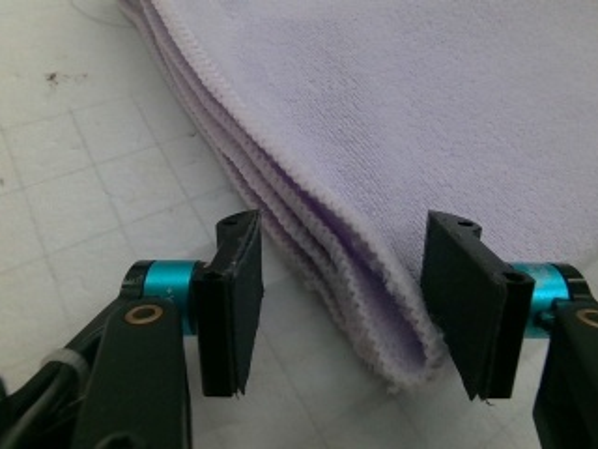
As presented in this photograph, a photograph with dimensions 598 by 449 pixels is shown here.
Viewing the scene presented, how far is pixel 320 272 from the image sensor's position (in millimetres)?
102

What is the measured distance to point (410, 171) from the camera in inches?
5.03

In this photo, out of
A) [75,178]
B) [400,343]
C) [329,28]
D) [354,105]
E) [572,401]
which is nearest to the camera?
[572,401]

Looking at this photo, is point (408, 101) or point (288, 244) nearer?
point (288, 244)

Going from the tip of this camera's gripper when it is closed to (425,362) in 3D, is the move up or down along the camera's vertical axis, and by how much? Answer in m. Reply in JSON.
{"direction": "down", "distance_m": 0.026}

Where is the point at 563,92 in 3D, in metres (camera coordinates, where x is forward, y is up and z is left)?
(0.174, 0.058, -0.115)

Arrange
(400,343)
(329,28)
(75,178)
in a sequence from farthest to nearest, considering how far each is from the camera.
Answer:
(329,28)
(75,178)
(400,343)

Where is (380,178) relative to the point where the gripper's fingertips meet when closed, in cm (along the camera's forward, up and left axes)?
(0.9, 2.1, -1.3)

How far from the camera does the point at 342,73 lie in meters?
0.148

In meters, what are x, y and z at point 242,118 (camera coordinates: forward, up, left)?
(0.105, 0.027, 0.015)

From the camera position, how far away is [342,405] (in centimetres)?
9.7

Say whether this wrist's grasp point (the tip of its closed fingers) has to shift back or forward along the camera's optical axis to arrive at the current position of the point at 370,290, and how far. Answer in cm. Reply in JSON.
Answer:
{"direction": "back", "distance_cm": 2.0}

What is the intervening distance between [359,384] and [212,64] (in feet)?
0.320

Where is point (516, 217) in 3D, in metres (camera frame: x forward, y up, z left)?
(0.125, 0.002, -0.068)

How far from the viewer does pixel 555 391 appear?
65mm

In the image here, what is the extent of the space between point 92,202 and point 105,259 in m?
0.019

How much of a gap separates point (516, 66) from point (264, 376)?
17.0 cm

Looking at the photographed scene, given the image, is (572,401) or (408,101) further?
(408,101)

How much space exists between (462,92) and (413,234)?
0.278 ft

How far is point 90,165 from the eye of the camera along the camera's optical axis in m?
0.121

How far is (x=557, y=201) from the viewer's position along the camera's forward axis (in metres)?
0.139

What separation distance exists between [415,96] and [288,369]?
0.366 ft

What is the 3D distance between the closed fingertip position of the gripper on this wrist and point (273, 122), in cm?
4.4

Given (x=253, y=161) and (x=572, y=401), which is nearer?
(x=572, y=401)

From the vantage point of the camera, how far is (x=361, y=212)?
4.36 inches

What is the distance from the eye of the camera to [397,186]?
122 millimetres
